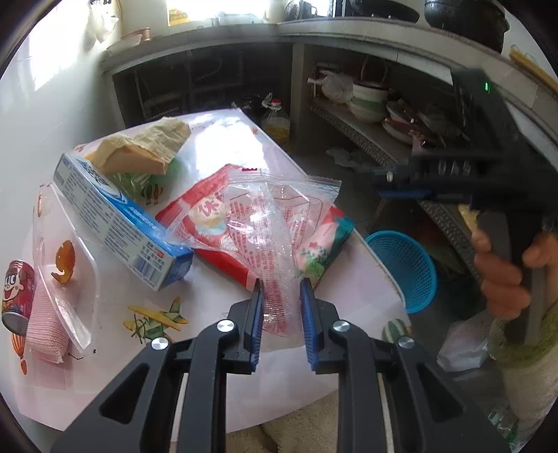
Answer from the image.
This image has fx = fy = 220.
(1) For this photo, is point <265, 252> or point <401, 70> closer to the camera?
Solution: point <265, 252>
(2) What is the direct line distance between point <249, 156> and point <265, 252>, in cm?
Solution: 23.9
(3) I'd like to know which is nearer the camera: point <362, 382> or point <355, 122>.
Solution: point <362, 382>
(4) Which is at less depth: point <249, 156> or point <251, 73>?
Solution: point <249, 156>
(5) Could you check if point <270, 222> is closer to the camera than 6 centimetres? Answer yes or no.
Solution: No
(6) I'm wondering how far point <251, 73> is from point <362, 382>. (Unit: cm)
Solution: 148.9
